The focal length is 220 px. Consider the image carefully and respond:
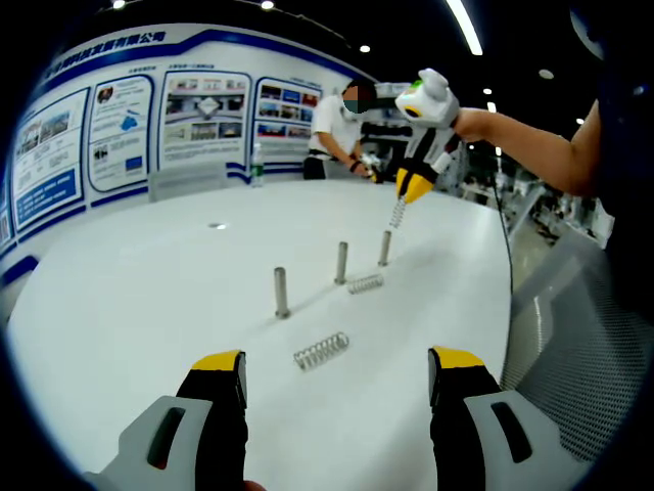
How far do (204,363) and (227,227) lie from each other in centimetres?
45.4

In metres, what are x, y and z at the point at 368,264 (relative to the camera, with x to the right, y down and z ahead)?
(0.060, 0.022, 0.360)

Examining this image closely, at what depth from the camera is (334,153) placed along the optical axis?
1328 millimetres

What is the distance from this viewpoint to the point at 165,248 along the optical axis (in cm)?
34.4

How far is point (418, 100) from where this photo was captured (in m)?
0.22

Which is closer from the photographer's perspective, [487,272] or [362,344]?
[362,344]

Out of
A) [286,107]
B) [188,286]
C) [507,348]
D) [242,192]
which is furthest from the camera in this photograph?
[286,107]

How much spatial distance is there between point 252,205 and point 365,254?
45.6cm

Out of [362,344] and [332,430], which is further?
[362,344]

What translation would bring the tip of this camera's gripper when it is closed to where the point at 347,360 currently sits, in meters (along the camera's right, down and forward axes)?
(0.011, 0.043, 0.067)

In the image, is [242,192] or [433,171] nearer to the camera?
[433,171]

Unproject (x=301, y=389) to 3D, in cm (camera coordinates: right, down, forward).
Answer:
(-2.5, 11.3, 15.0)

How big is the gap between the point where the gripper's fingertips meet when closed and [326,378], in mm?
69

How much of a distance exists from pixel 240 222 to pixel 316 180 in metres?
0.93

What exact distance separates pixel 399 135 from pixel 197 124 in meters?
1.99

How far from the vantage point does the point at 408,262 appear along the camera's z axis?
0.38m

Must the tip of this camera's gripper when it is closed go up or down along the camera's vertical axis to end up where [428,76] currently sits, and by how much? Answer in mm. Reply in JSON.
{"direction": "up", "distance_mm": 283}

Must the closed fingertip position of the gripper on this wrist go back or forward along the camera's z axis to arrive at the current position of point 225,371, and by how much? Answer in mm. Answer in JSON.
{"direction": "back", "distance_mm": 45}

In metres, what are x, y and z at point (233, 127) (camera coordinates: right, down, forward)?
(-0.962, -1.202, 1.693)

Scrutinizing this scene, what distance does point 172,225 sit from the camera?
1.517ft

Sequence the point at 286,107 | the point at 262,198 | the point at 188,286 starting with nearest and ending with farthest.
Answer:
1. the point at 188,286
2. the point at 262,198
3. the point at 286,107

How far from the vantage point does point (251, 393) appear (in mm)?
139

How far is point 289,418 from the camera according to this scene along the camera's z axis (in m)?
0.12

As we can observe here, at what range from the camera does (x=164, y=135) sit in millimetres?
1252

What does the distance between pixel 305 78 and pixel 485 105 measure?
11.516ft

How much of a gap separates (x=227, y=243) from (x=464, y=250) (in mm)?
535

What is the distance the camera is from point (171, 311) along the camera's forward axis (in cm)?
20.2
